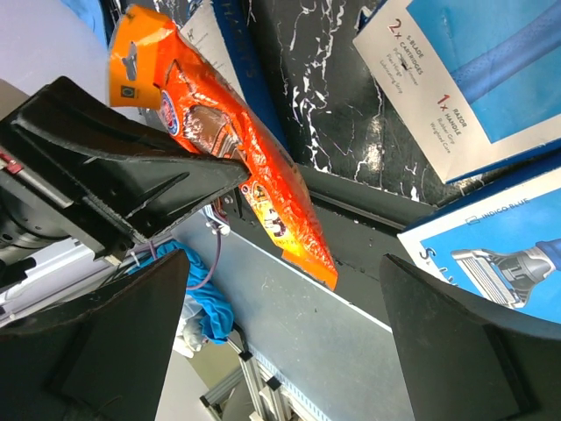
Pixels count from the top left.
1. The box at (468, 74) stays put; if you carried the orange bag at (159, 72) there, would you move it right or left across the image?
right
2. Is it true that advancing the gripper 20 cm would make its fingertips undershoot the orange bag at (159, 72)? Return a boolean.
false
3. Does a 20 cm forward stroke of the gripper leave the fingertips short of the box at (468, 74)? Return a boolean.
false
